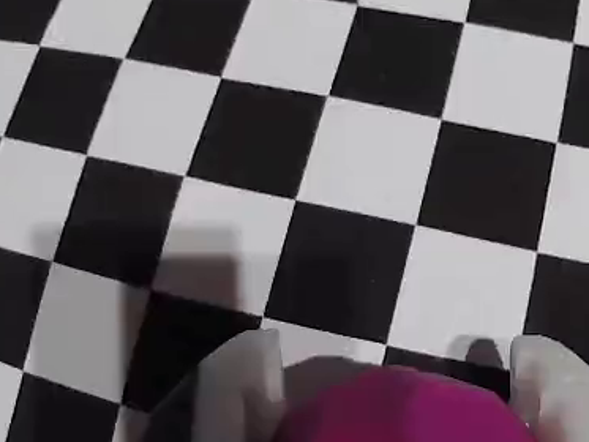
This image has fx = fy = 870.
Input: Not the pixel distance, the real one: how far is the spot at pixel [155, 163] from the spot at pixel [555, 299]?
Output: Roughly 72 mm
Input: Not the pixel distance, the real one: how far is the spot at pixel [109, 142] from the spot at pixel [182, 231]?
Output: Roughly 23 mm
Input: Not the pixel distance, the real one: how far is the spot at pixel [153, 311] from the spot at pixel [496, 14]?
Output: Roughly 80 mm
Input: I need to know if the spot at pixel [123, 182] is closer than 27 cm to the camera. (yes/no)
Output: Yes
